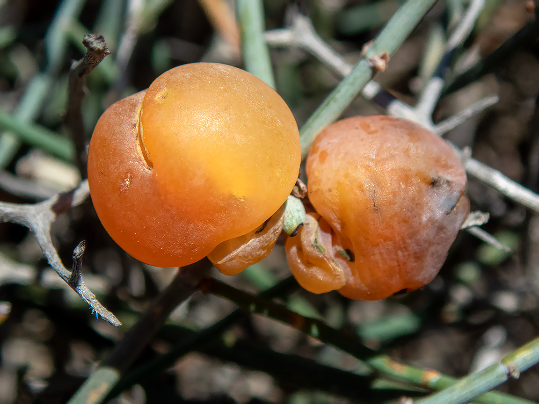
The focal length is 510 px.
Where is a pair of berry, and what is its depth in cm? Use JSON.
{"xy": [247, 176], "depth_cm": 1.7}
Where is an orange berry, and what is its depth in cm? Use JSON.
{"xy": [191, 163], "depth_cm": 1.7}
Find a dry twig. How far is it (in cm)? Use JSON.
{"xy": [78, 94], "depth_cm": 2.4}
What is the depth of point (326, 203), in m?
0.020
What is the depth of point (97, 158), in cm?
1.8
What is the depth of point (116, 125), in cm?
1.8
